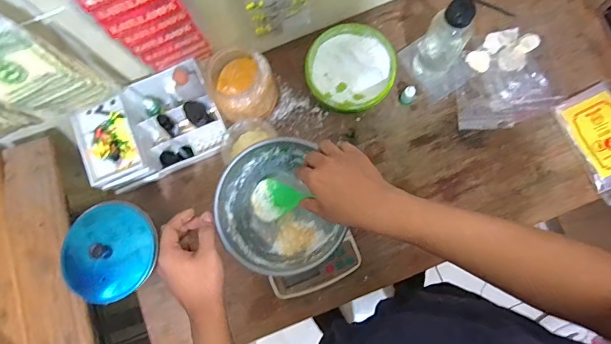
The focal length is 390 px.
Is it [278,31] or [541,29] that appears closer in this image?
[278,31]

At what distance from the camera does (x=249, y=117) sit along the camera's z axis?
2.316ft

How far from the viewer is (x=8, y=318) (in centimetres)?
60.6

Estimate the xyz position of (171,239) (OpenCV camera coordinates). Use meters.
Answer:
(-0.172, 0.086, 0.498)

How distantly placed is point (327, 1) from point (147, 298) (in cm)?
60.5

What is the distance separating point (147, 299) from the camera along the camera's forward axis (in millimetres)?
692

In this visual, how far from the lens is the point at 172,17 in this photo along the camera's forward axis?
51.8cm

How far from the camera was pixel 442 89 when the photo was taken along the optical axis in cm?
72.6

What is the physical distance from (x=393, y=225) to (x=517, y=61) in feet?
1.633

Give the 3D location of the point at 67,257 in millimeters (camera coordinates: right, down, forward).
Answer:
(-342, 122, 557)

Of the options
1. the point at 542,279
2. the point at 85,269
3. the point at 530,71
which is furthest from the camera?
the point at 530,71

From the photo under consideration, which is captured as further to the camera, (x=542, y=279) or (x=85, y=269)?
(x=85, y=269)

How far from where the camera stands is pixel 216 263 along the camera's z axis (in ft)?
1.562

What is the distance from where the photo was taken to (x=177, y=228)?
1.686 ft

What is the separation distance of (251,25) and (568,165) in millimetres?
606

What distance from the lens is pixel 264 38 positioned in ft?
2.175

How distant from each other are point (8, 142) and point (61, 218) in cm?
20.0

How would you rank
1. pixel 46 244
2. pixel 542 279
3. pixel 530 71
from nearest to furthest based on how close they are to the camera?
pixel 542 279
pixel 46 244
pixel 530 71

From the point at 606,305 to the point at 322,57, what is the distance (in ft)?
1.858

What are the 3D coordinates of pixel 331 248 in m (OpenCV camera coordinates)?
(0.038, 0.110, 0.560)

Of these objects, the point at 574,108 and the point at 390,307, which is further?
the point at 574,108

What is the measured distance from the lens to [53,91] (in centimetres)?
49.6

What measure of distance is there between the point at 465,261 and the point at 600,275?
110 mm
